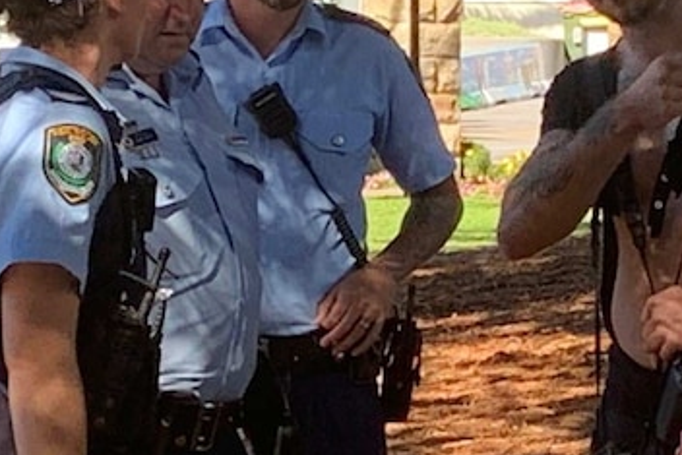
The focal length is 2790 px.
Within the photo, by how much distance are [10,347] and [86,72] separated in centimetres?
50

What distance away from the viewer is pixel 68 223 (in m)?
3.92

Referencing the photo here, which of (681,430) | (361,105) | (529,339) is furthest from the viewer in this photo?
(529,339)

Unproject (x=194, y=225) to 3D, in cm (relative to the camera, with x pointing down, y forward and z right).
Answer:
(0, 469, -24)

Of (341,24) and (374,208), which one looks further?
(374,208)

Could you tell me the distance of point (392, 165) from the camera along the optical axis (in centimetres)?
598

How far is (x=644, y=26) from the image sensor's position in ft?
16.2

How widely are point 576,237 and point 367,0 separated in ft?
24.8

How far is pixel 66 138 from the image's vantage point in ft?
13.0

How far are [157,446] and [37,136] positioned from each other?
27.5 inches

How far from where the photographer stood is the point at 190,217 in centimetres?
469

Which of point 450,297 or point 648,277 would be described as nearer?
point 648,277

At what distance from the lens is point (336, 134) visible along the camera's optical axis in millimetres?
5790

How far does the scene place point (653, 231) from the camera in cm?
484

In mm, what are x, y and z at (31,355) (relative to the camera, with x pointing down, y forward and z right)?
(178, 3918, -429)

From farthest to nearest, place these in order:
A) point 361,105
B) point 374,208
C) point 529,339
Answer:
point 374,208 → point 529,339 → point 361,105

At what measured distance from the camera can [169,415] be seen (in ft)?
15.0

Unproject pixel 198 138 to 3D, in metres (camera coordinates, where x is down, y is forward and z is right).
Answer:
(-0.15, 4.90, -0.25)

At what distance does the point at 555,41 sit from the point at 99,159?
193ft

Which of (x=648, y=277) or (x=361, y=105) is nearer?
(x=648, y=277)

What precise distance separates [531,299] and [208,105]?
11309 millimetres

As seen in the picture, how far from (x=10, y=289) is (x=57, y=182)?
16 cm

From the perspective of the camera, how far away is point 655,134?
15.7ft
